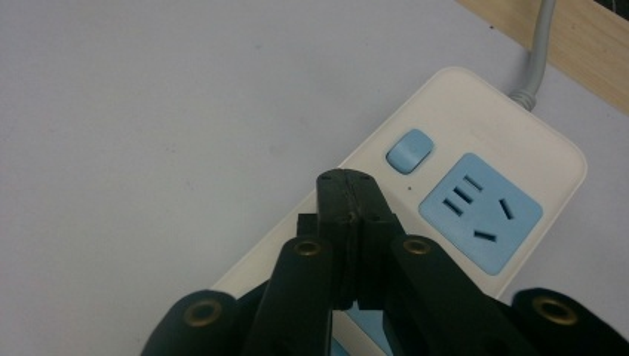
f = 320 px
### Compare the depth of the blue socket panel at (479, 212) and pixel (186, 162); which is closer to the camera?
the blue socket panel at (479, 212)

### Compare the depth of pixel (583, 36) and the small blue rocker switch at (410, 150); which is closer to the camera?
the small blue rocker switch at (410, 150)

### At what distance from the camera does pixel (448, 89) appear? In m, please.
0.132 meters

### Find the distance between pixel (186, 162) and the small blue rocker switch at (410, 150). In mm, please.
101 millimeters

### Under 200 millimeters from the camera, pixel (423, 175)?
yep

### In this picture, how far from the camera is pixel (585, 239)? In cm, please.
13.9 centimeters

